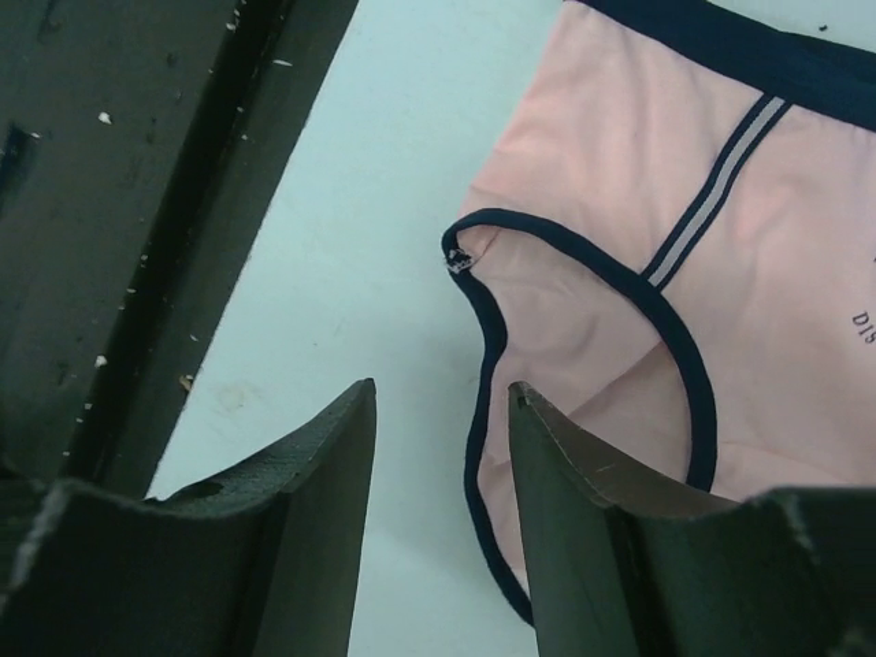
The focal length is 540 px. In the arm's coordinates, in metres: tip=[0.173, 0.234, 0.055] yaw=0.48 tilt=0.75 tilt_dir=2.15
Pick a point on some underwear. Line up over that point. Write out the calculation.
Underwear: pixel (661, 245)
Spot straight below the gripper: (452, 361)
Offset right in the picture ≈ 0.070 m
Offset up in the picture ≈ 0.040 m
Picture right, in the arm's axes = (cos(yaw), sin(yaw)) = (cos(0.48), sin(0.48)) = (0.887, 0.462)
Picture up, in the arm's axes = (-sin(yaw), cos(yaw)) = (-0.462, 0.887)
Move = offset right · picture right + offset up · picture up = 0.070 · (0.887, 0.462) + 0.040 · (-0.462, 0.887) = (0.044, 0.068) m
New position = tip + move = (0.173, 0.234) + (0.044, 0.068) = (0.217, 0.302) m
Length of the move = √(0.044² + 0.068²) = 0.081 m
Lined up already (within 0.02 m)? 0.081 ≥ 0.02, so no
